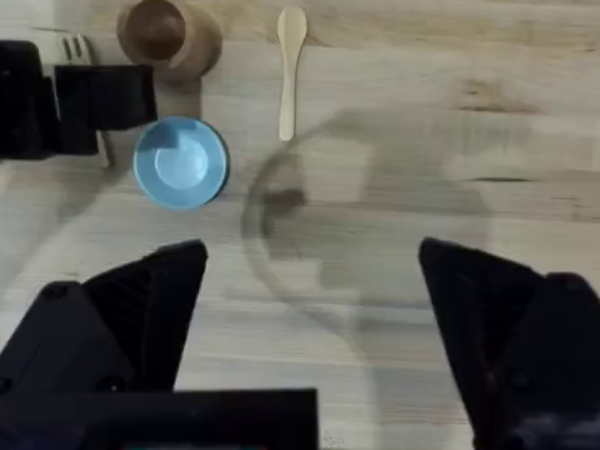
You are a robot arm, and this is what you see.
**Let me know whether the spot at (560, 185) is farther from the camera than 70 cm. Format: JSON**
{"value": false}

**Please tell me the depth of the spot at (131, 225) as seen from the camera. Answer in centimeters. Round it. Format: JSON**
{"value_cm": 42}

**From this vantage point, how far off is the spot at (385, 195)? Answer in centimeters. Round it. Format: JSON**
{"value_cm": 42}

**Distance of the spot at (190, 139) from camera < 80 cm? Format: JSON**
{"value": true}

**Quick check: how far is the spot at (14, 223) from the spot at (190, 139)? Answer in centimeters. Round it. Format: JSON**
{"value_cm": 18}

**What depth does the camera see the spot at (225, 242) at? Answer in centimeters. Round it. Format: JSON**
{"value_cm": 42}

